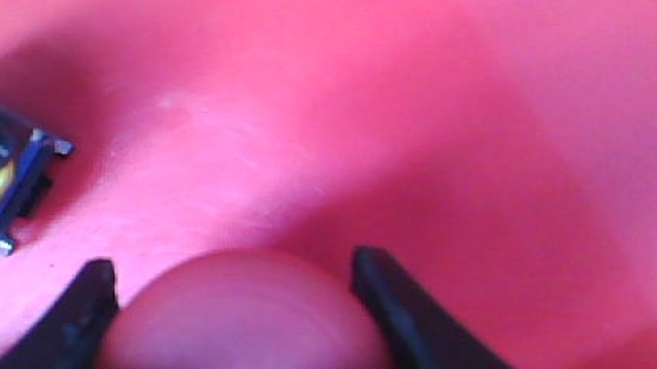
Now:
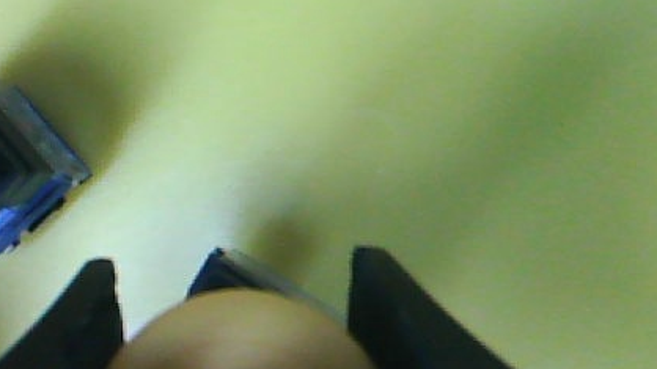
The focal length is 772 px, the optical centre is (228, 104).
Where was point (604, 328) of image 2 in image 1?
out of view
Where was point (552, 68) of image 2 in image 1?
out of view
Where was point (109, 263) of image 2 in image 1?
on the gripper
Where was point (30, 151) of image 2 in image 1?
moved
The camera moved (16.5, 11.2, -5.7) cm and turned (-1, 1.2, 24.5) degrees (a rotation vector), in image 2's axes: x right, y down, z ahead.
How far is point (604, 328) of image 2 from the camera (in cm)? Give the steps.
Same point in image 1: out of view, so can't triangulate
Estimated depth ~ 17.3 cm
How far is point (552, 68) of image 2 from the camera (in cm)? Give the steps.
Same point in image 1: out of view, so can't triangulate
Estimated depth ~ 18.1 cm
